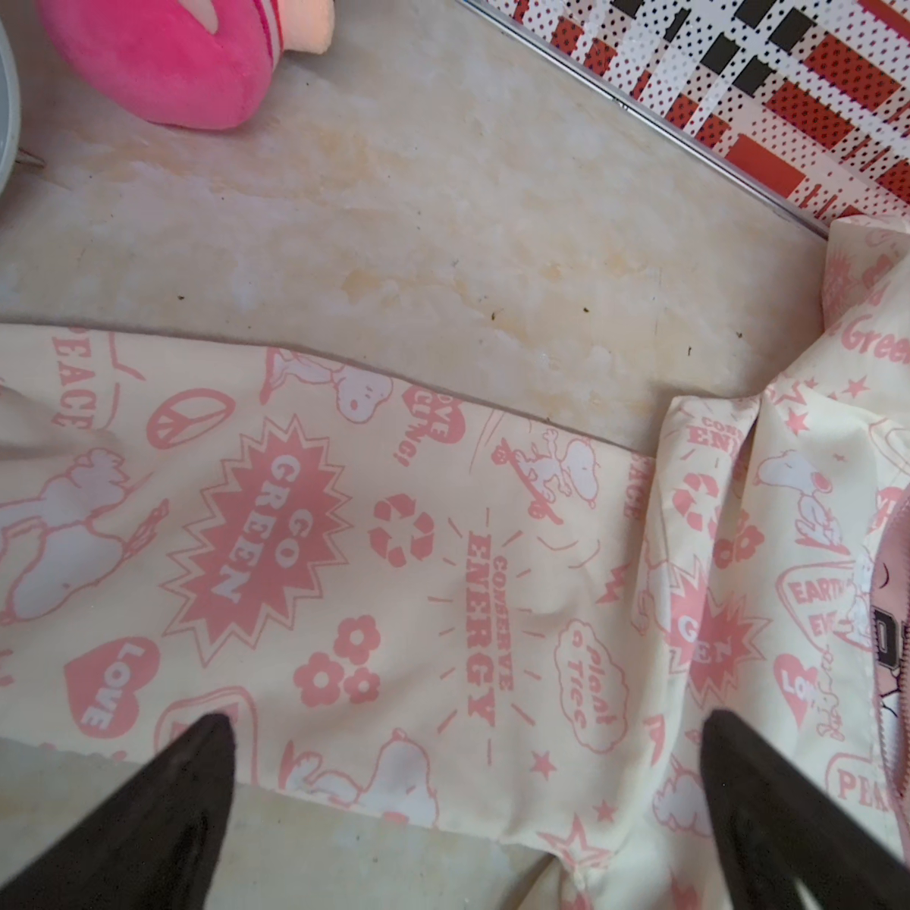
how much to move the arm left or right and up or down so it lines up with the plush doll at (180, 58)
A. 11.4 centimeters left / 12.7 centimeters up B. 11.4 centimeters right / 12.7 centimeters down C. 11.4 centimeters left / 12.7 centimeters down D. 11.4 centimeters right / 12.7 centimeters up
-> A.
